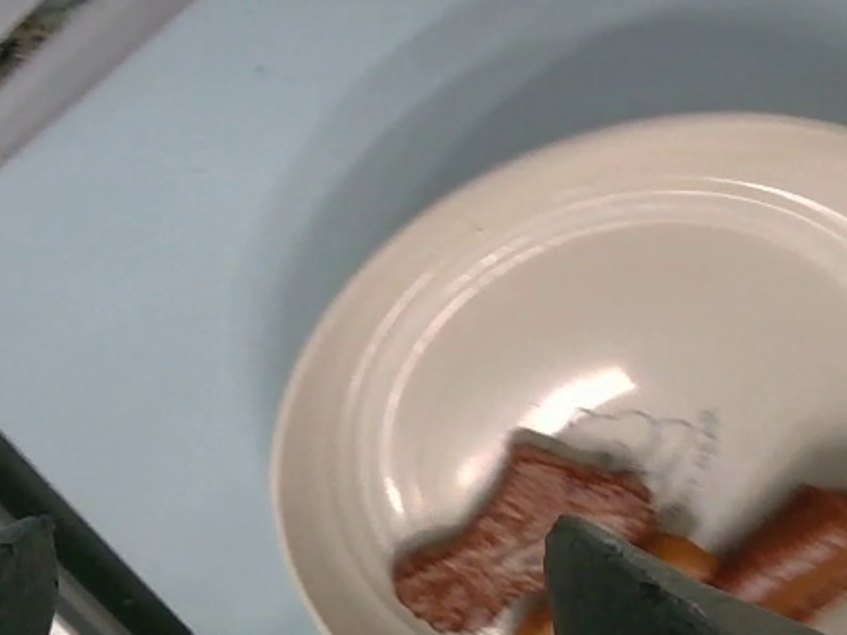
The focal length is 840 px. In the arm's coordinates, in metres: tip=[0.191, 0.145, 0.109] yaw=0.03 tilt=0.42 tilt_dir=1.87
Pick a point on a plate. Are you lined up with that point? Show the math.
Plate: at (723, 295)
Spot straight below the gripper: (337, 369)
Offset right in the image ≈ 0.098 m
Offset up in the image ≈ 0.017 m
Image right, in the arm's axes = (cos(yaw), sin(yaw)) = (cos(0.03), sin(0.03)) = (1.000, 0.030)
Image up, in the arm's axes = (-sin(yaw), cos(yaw)) = (-0.030, 1.000)
Move = offset right · image right + offset up · image up = 0.098 · (1.000, 0.030) + 0.017 · (-0.030, 1.000) = (0.097, 0.020) m
Goal = tip + move = (0.191, 0.145) + (0.097, 0.020) = (0.288, 0.165) m
Distance to move = √(0.097² + 0.020²) = 0.099 m
Lined up (within 0.02 m)? 0.099 ≥ 0.02, so no
